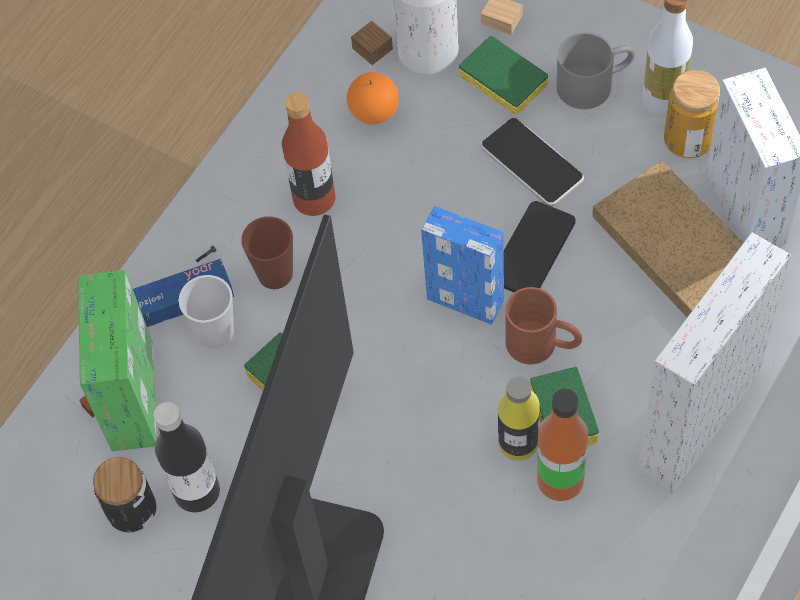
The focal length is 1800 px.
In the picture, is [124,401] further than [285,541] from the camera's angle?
Yes

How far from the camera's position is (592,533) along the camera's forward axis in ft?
7.38

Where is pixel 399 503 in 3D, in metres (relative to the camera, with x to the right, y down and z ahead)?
(-0.001, 0.258, 2.284)

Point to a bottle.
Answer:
[666,56]

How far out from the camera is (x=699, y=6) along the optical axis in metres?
3.53

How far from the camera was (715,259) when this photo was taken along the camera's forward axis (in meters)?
2.40

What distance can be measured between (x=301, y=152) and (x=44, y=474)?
1.755 ft

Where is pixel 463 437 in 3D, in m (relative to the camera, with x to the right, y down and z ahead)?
(0.082, 0.177, 2.323)

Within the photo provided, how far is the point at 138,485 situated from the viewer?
220.5 centimetres

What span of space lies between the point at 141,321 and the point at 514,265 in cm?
50.5

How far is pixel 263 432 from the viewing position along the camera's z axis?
1.87m

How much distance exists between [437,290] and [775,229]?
17.92 inches

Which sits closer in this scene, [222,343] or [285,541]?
[285,541]

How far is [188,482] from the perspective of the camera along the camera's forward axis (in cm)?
221.0

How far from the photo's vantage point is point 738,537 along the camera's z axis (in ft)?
7.34

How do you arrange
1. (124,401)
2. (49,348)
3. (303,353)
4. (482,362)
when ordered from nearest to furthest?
(303,353) < (124,401) < (482,362) < (49,348)

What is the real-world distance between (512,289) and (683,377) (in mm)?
456

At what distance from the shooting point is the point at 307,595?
7.158ft
